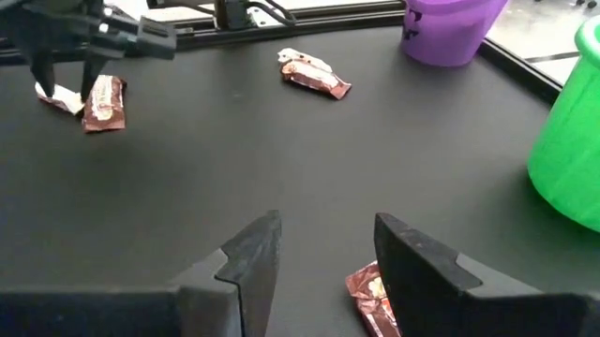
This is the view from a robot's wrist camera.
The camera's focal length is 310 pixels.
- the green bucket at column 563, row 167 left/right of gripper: right
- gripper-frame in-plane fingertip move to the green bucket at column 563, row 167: right 206 mm, down 30 mm
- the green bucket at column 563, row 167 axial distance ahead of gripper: 140 mm
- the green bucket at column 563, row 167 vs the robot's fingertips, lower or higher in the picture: higher
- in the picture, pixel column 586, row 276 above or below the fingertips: below
